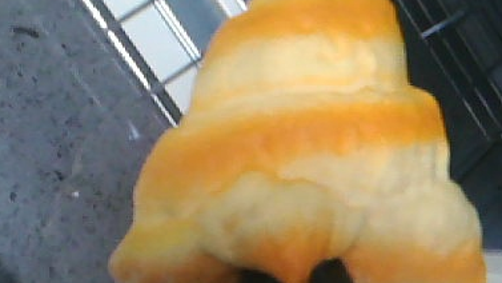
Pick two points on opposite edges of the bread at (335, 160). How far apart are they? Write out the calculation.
Physical size ≈ 6.0 cm
Opposite edges: (147, 160), (449, 160)
Size in pixels = 449 − 147 = 302 px
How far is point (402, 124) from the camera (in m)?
0.122
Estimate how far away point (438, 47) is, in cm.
33.0
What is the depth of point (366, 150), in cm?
11.6
